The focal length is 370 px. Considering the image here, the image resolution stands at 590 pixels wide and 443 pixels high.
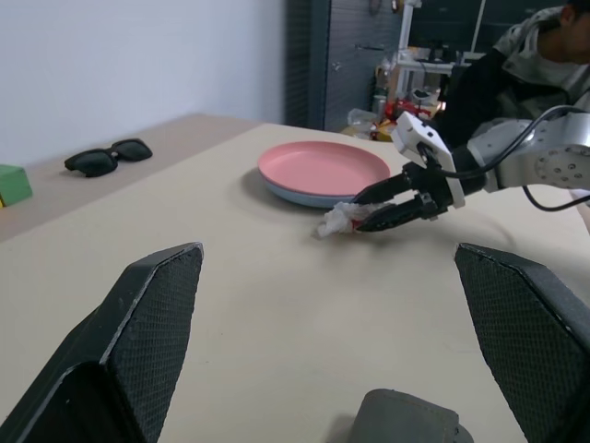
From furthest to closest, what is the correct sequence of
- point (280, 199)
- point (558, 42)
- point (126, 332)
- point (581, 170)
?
point (558, 42)
point (280, 199)
point (581, 170)
point (126, 332)

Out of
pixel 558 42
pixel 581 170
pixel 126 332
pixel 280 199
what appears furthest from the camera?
pixel 558 42

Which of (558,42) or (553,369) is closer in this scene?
(553,369)

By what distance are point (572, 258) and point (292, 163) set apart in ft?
1.23

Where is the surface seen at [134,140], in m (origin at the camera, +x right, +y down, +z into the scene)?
(-0.272, -0.141, 0.617)

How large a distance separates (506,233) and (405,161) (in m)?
0.24

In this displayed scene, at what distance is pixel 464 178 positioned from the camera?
34.7 centimetres

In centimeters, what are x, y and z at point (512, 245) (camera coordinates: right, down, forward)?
(24.6, 2.6, 40.7)

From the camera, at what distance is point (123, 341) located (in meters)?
0.06

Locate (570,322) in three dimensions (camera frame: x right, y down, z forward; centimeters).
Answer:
(4.6, 1.7, 6.0)

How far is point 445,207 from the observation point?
0.37 m

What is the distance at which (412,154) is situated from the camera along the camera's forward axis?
1.145ft

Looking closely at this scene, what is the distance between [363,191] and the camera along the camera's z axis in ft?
1.38

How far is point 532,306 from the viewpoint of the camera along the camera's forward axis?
0.07 metres

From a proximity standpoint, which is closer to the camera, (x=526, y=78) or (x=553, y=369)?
(x=553, y=369)

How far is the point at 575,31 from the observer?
855 millimetres

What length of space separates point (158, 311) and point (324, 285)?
27.1cm

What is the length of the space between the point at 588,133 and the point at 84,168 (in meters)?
0.60

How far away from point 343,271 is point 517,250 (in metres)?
0.20

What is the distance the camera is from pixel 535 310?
0.07 m

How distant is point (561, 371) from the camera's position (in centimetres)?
6.1

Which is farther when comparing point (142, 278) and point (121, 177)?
point (121, 177)

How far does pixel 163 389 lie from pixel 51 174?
0.58 metres
